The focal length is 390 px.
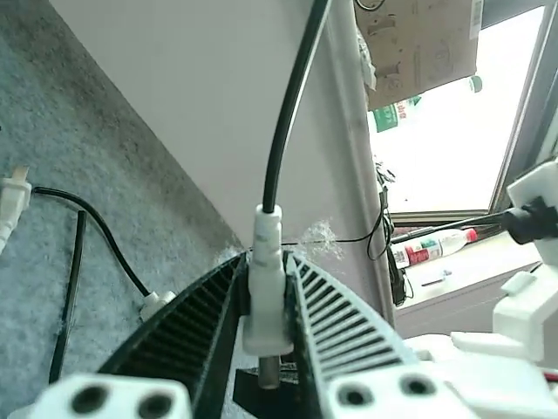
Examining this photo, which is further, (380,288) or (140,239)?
(380,288)

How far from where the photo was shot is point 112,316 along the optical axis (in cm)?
29.0

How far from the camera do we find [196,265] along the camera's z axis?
0.498m

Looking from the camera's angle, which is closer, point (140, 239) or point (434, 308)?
point (140, 239)

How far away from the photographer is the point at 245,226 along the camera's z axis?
2.213 ft

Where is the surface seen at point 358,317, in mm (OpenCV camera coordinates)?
(19, 26, 96)

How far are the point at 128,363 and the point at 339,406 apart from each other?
0.042 metres

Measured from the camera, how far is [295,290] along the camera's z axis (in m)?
0.110

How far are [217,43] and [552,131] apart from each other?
1.452 metres

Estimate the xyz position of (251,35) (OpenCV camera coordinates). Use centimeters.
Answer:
(-2.9, -18.8, 42.4)

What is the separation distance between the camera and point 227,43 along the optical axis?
42.8cm

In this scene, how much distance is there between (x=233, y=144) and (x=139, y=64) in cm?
15.4

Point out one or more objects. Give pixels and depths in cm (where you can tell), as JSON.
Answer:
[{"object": "cardboard sheet", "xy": [418, 44]}, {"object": "sill", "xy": [462, 279], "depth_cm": 158.5}, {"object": "bright window", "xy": [453, 148]}, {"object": "bottle", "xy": [432, 249]}]

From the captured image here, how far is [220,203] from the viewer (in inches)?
24.48

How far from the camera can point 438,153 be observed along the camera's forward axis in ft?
5.876

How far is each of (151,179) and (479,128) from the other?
1.595 m

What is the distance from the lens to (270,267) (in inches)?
4.52

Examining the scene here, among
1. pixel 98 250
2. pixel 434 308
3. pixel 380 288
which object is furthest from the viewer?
pixel 434 308
